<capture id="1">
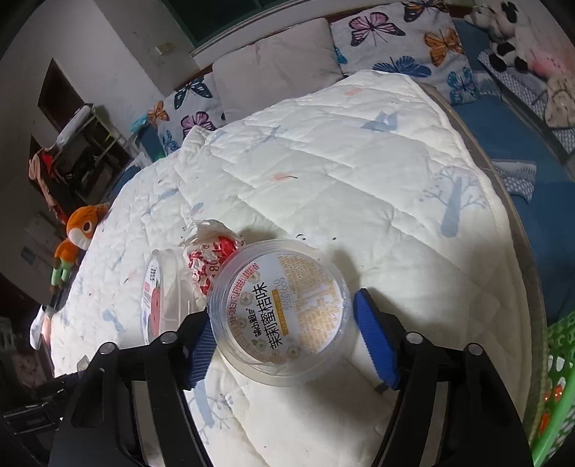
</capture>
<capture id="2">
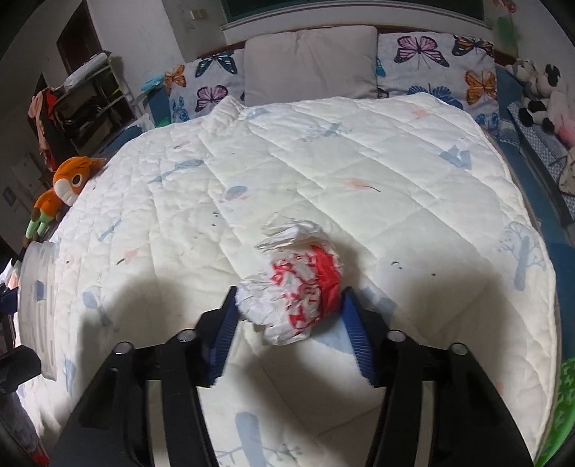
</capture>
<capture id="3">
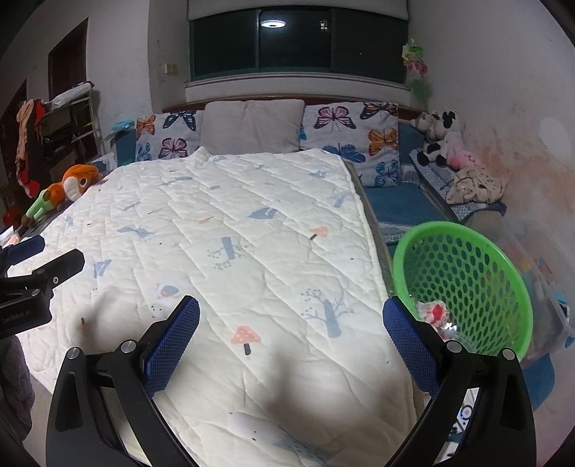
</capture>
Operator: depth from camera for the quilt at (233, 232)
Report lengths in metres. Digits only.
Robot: 0.330
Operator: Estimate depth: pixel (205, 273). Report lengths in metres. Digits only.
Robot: 0.265
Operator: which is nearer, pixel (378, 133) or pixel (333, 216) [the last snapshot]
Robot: pixel (333, 216)
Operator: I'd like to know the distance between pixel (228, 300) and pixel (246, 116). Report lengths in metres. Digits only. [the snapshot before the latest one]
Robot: 0.323
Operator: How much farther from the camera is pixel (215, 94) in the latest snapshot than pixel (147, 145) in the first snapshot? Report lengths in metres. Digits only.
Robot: 0.399
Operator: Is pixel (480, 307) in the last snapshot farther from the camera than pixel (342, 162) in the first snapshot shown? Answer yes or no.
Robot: yes
